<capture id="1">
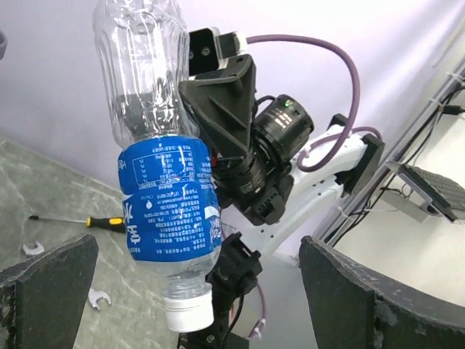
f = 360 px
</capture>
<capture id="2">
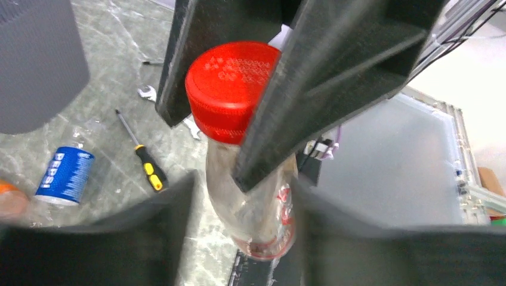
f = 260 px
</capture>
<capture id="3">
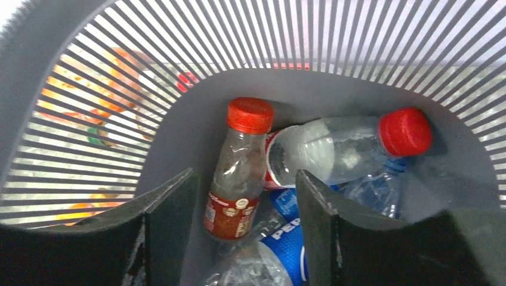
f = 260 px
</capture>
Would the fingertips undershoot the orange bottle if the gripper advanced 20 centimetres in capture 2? no
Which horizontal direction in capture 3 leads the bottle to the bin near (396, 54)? right
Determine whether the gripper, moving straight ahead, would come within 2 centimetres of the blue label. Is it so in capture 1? no
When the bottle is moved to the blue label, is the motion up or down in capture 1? down
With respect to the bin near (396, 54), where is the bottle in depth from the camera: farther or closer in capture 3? farther
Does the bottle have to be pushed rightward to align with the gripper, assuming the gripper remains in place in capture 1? yes
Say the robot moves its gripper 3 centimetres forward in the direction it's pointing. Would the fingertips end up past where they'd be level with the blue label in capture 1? no
